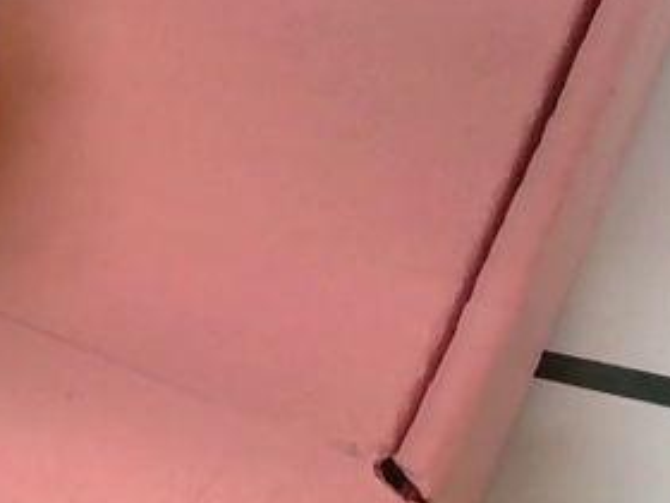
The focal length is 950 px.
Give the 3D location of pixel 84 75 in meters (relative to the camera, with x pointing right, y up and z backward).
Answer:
(-0.029, 0.020, -0.109)

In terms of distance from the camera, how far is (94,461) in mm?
94

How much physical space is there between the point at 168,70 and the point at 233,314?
0.030m

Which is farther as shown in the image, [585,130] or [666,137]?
[666,137]

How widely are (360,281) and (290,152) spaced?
0.016 metres

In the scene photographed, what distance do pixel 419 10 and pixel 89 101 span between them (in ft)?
0.123

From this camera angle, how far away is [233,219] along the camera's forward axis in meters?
0.099

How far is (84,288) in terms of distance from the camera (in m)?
0.100

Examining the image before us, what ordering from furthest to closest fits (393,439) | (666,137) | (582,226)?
(666,137) → (582,226) → (393,439)

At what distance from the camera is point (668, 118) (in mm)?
141

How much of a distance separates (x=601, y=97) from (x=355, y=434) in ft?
0.133

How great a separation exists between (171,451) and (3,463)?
1.9cm

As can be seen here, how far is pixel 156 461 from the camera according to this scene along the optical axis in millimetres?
92

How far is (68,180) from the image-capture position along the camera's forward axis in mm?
104

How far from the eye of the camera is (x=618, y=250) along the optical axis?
0.135 metres

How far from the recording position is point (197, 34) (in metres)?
0.107

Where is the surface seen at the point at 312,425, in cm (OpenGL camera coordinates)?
(-0.2, -1.7, -9.1)

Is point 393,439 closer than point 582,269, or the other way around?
point 393,439

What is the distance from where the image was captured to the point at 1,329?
10.0cm

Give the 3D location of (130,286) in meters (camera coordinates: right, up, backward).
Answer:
(-0.022, -0.004, -0.099)

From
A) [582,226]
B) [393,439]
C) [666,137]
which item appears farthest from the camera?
[666,137]

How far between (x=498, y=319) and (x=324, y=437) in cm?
2.0

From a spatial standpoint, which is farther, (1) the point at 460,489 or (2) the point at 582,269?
(2) the point at 582,269
